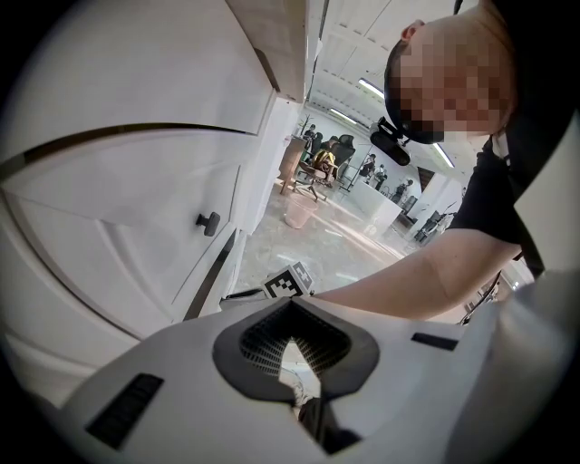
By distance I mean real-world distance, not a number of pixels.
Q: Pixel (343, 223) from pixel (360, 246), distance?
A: It's about 48.5 cm.
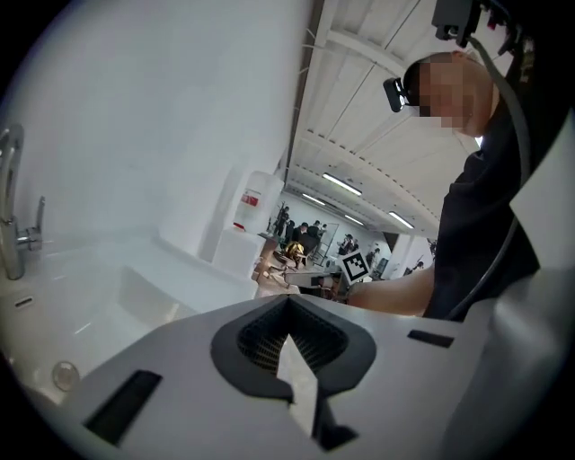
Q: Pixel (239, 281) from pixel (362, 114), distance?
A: It's about 250.3 cm.
